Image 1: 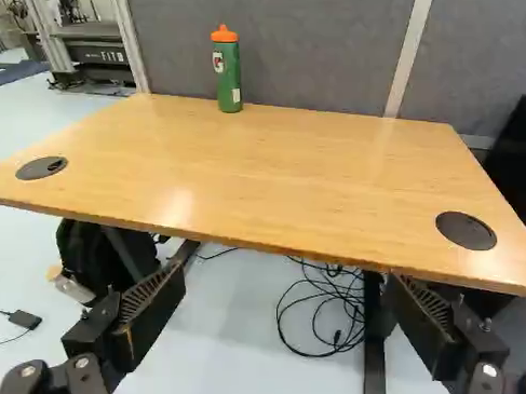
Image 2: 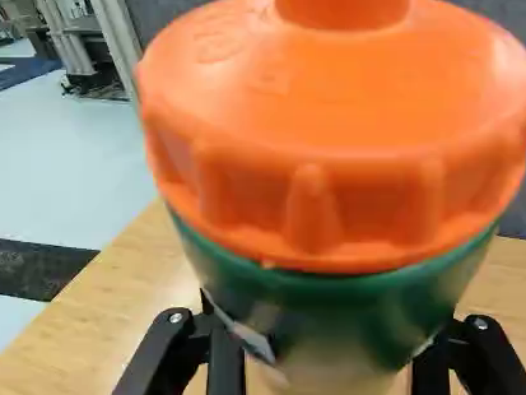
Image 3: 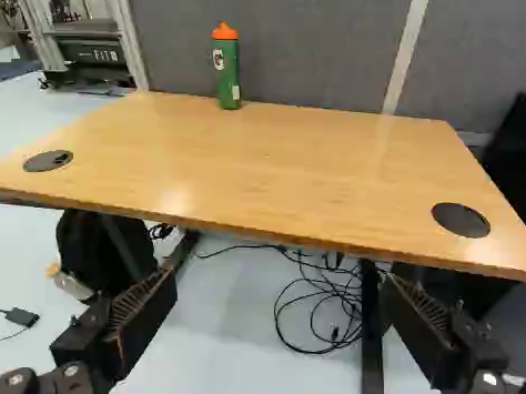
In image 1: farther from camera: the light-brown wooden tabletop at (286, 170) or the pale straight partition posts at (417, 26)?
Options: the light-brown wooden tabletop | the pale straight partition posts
the pale straight partition posts
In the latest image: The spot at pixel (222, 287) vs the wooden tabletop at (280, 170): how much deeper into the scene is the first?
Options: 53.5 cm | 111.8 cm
53.5 cm
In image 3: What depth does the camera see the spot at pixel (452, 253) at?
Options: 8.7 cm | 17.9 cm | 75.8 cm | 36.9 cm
36.9 cm
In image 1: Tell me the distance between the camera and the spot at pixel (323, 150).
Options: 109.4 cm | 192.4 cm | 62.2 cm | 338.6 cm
62.2 cm
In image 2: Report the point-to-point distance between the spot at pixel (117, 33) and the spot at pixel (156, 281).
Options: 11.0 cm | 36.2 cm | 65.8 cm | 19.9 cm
36.2 cm
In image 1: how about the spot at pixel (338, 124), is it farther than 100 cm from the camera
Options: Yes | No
No
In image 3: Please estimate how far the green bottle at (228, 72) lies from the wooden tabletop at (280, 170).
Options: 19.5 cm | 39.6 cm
39.6 cm
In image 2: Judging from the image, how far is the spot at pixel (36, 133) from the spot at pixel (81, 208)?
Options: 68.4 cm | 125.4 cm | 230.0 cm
125.4 cm
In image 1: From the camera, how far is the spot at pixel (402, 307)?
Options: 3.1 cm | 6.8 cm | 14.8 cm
14.8 cm
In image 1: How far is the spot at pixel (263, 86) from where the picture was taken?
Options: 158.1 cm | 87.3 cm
87.3 cm
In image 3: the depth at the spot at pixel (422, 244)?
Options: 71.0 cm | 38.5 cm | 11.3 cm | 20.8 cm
38.5 cm
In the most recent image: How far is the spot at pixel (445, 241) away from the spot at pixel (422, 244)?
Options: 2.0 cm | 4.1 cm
4.1 cm
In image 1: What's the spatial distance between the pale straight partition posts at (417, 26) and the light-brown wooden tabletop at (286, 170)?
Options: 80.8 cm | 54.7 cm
54.7 cm
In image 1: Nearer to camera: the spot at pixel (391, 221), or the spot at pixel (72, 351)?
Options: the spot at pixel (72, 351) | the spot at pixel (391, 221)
the spot at pixel (72, 351)
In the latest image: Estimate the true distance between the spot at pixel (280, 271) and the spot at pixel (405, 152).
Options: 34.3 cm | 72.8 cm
72.8 cm
